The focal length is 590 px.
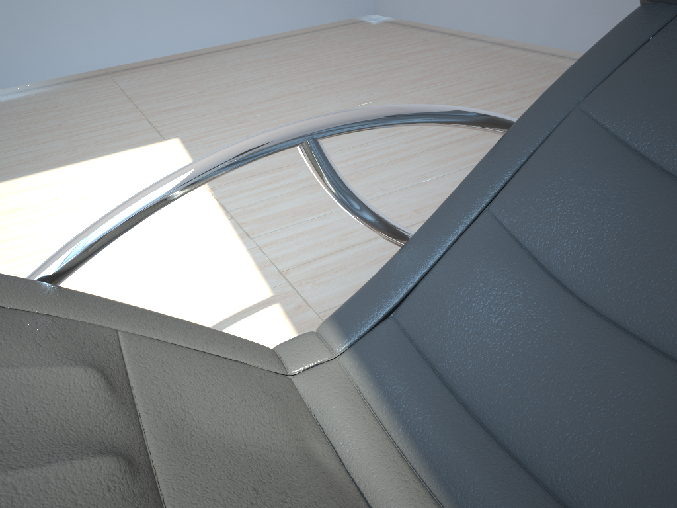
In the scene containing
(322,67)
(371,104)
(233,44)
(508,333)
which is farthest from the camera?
(233,44)

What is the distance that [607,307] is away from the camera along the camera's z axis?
70 cm

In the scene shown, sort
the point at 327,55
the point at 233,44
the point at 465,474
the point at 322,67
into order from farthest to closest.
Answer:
the point at 233,44 > the point at 327,55 > the point at 322,67 > the point at 465,474

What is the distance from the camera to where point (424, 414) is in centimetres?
73

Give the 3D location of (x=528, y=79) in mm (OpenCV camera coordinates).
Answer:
(1020, -939, 3147)

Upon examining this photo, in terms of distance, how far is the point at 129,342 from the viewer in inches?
26.0

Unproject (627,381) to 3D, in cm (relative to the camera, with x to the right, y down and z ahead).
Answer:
(31, 14, 63)

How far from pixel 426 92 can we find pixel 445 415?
2.66 metres

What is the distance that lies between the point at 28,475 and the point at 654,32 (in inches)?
38.0

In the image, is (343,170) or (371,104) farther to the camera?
(371,104)

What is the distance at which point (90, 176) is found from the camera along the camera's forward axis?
2.57 m

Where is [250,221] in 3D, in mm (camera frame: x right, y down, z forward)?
(-304, -111, 2036)

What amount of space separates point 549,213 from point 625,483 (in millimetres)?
350

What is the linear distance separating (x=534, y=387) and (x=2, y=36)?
176 inches

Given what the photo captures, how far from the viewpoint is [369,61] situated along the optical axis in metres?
3.87

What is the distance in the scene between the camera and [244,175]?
240 centimetres

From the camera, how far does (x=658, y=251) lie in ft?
2.25

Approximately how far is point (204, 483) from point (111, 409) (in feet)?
0.37

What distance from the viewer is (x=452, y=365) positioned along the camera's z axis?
2.48 ft

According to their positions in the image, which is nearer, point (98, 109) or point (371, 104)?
point (371, 104)

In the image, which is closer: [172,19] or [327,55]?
[327,55]

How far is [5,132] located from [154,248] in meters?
1.98

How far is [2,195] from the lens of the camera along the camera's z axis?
2493 mm
